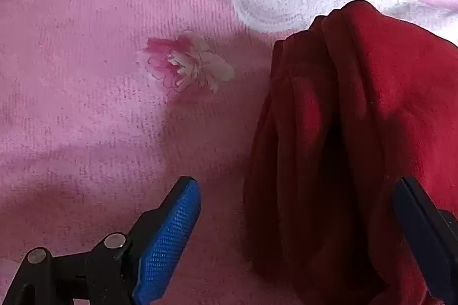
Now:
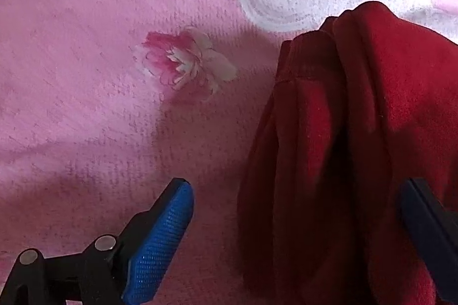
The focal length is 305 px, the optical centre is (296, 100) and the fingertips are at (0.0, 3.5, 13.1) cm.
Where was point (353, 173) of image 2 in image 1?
[344, 161]
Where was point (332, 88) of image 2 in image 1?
[324, 84]
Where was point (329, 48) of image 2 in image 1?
[320, 46]
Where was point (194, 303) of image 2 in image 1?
[208, 289]
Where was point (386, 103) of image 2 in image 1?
[375, 96]
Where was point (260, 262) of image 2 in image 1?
[266, 247]
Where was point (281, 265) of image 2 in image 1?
[285, 247]
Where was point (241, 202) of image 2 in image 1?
[246, 194]
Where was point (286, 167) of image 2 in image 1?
[286, 159]
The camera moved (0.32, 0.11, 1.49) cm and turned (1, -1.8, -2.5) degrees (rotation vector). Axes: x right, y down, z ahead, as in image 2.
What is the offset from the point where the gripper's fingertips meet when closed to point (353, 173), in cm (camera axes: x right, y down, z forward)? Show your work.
Match in image 1: (344, 161)
Lens distortion: small
Corrected for the turn = (344, 161) rotated by (-1, 1.8, 2.5) degrees = (351, 169)
Shift in y = 169 − 173 = -4 px, too small to triangulate
Depth ≈ 13.1 cm
Right of the camera = (x − centre x) × depth ÷ focal length = (353 − 296) × 13.1 ÷ 305 = 2.4 cm
Down from the camera = (y − centre y) × depth ÷ focal length = (173 − 100) × 13.1 ÷ 305 = 3.1 cm
Offset = (right, down, depth) − fingertips = (2.4, 3.1, 13.1) − (0.0, 3.5, 13.1) = (2.4, -0.4, 0.0) cm
Would the fingertips close on that exact spot? maybe
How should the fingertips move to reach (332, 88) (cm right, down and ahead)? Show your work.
Match in image 1: (324, 84)
Lens distortion: small
Corrected for the turn = (324, 84) rotated by (-1, 1.8, 2.5) degrees = (334, 91)
Shift in y = 91 − 88 = 3 px, too small to triangulate
Depth ≈ 14.8 cm
Right of the camera = (x − centre x) × depth ÷ focal length = (332 − 296) × 14.8 ÷ 305 = 1.7 cm
Down from the camera = (y − centre y) × depth ÷ focal length = (88 − 100) × 14.8 ÷ 305 = -0.6 cm
Offset = (right, down, depth) − fingertips = (1.7, -0.6, 14.8) − (0.0, 3.5, 13.1) = (1.7, -4.1, 1.7) cm
Would the fingertips close on that exact spot? no
